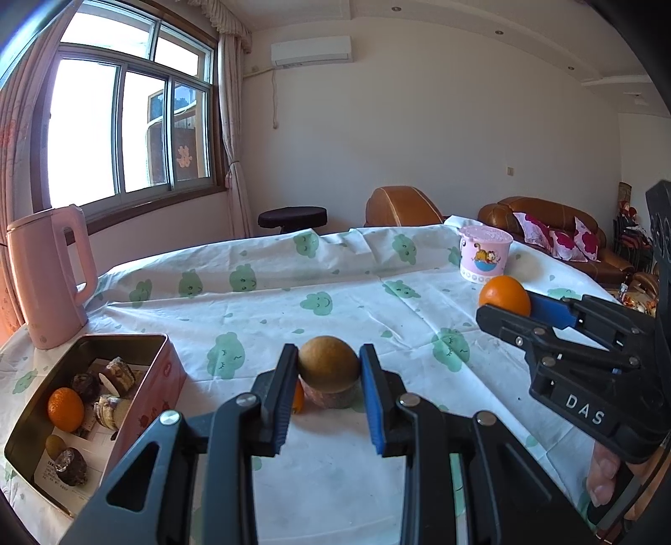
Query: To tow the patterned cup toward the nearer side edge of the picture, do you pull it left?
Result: no
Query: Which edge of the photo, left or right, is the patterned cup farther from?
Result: left
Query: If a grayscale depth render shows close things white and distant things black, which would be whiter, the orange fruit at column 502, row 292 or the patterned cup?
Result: the orange fruit
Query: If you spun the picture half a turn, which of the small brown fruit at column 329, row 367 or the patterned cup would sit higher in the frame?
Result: the small brown fruit
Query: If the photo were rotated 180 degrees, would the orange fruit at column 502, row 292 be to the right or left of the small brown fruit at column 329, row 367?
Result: left
